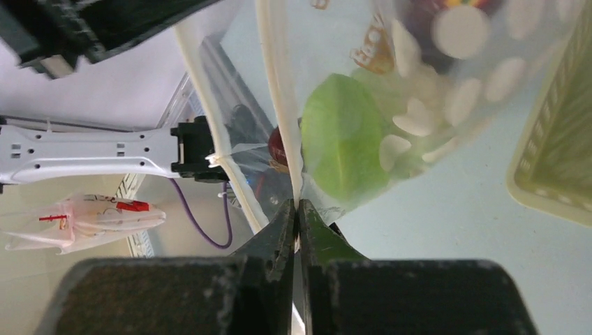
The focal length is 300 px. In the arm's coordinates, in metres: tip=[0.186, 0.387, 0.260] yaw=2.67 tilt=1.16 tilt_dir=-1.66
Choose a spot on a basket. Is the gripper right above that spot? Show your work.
Basket: at (549, 172)
Spot straight below the gripper: (338, 203)
Error right in the image: about 0.098 m
Error up in the image: about 0.029 m
Image right, in the arm's axes = (cos(yaw), sin(yaw)) = (cos(2.67), sin(2.67)) = (-0.891, 0.454)
Image up, in the arm's axes = (-sin(yaw), cos(yaw)) = (-0.454, -0.891)
Move = error right * image right + error up * image up = 0.098 * (-0.891, 0.454) + 0.029 * (-0.454, -0.891) = (-0.100, 0.019) m
Goal = tip + move = (0.186, 0.387) + (-0.100, 0.019) = (0.086, 0.406) m
Length of the move = sqrt((-0.100)^2 + 0.019^2) = 0.102 m
Lined up (within 0.02 m)? 0.102 >= 0.02, so no
